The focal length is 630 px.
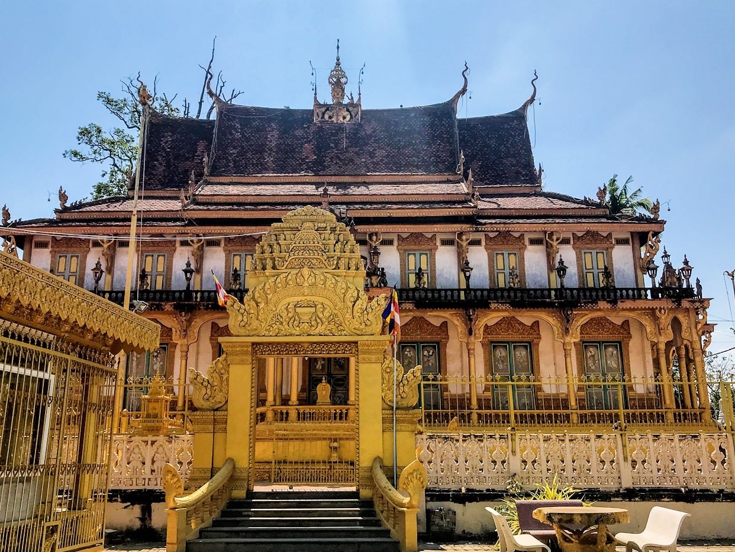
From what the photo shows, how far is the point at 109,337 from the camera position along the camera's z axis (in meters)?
6.81

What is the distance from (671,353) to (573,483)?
14615 mm

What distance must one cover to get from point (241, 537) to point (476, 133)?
996 inches

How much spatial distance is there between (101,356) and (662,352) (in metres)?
19.5

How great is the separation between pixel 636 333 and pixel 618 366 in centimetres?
141

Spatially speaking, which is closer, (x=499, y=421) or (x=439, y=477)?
(x=439, y=477)

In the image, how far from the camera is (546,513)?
7.59 meters

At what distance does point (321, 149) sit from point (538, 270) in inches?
466

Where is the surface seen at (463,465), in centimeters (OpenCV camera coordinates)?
(155, 306, 1022)

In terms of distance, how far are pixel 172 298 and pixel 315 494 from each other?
13239 mm

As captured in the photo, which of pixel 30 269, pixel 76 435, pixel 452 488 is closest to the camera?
pixel 30 269

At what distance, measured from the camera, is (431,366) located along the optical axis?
22.2m

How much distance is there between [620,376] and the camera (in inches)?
864

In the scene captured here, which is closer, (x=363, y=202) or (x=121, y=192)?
(x=363, y=202)

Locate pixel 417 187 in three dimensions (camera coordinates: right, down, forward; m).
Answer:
(2.07, -3.67, 26.13)

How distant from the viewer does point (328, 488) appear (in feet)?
34.1

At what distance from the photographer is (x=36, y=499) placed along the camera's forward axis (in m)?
5.85

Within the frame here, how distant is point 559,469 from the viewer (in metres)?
10.2

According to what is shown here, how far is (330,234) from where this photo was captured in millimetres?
10584

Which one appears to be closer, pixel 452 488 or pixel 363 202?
pixel 452 488

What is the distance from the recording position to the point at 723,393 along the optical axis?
35.0 feet

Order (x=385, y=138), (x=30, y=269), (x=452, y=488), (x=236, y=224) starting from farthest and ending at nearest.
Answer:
(x=385, y=138) > (x=236, y=224) > (x=452, y=488) > (x=30, y=269)

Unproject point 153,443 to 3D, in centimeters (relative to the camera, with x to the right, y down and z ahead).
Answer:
(-348, 272, 1018)
